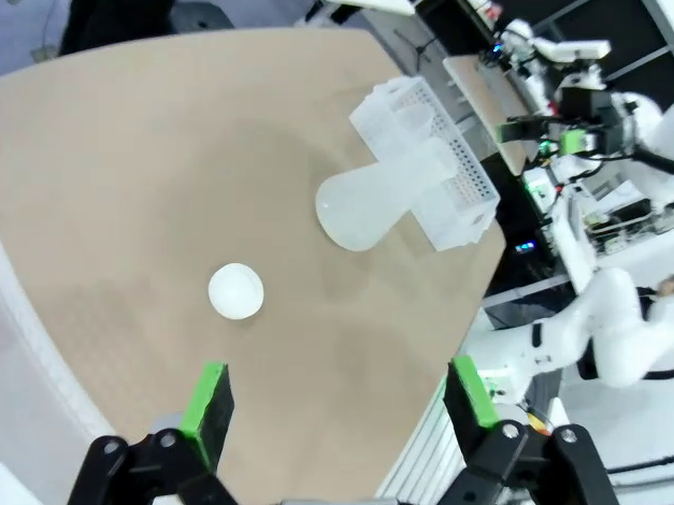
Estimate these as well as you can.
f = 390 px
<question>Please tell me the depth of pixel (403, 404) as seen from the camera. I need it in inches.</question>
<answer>~18.1 inches</answer>
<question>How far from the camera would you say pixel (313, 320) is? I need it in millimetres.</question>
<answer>~416 millimetres</answer>
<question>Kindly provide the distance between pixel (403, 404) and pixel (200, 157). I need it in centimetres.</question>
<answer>~37.9 centimetres</answer>
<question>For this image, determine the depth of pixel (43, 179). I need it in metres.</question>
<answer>~0.266 metres</answer>
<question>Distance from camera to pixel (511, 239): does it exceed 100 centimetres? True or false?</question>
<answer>true</answer>
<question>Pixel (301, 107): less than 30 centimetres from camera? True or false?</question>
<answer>false</answer>
